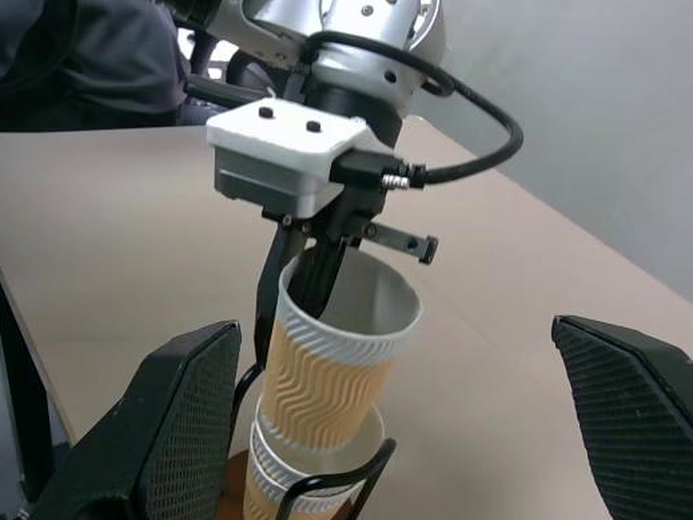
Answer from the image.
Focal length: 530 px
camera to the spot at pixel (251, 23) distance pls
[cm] Roughly 25.4 centimeters.
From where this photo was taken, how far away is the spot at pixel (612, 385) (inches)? It's about 3.3 inches away.
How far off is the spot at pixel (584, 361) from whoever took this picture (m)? About 0.093 meters from the camera.
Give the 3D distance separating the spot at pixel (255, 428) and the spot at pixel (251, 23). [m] Straight line: 0.201 meters.
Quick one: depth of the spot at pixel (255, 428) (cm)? 26.6 centimeters from the camera.
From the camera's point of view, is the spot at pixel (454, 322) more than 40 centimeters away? Yes
